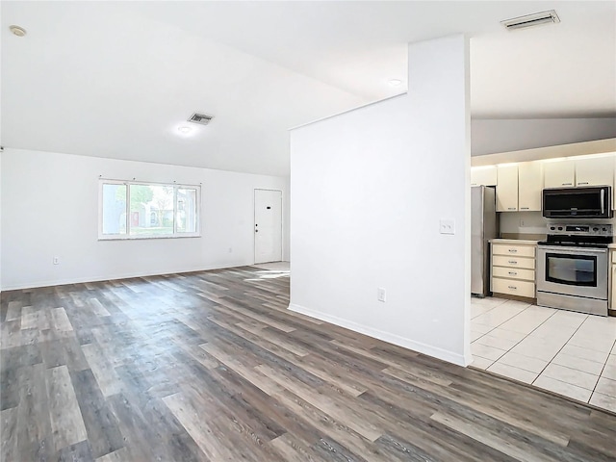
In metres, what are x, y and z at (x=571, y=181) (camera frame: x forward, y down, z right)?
(4.50, -0.66, 3.49)

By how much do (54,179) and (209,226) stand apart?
9.78 feet

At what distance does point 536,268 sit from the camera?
462cm

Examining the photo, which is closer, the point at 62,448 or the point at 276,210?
the point at 62,448

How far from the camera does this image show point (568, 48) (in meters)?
2.75

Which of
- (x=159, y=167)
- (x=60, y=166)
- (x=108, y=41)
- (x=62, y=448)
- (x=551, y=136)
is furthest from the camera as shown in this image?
(x=159, y=167)

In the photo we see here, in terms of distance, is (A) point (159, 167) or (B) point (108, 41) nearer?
(B) point (108, 41)

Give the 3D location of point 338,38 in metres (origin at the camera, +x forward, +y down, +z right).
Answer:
(3.06, -1.73, 0.27)

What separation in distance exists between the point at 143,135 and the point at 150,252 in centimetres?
242

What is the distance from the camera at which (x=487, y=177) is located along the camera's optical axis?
17.2 feet

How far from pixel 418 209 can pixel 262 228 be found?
631cm

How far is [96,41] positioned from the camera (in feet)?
11.6

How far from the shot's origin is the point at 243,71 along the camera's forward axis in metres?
4.41

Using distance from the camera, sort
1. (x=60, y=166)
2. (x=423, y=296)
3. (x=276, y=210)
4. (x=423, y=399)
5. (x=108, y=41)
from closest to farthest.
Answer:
(x=423, y=399)
(x=423, y=296)
(x=108, y=41)
(x=60, y=166)
(x=276, y=210)

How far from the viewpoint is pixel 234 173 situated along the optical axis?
27.1 feet

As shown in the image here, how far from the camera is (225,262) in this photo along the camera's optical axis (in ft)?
26.8

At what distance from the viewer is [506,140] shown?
5.10 m

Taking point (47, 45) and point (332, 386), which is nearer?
point (332, 386)

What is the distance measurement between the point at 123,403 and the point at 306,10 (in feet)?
10.1

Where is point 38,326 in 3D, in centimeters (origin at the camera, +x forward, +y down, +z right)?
(370, 104, -293)

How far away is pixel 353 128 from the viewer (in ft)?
11.7

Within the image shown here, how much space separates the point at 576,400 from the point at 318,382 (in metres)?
1.66

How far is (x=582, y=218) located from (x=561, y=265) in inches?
27.4
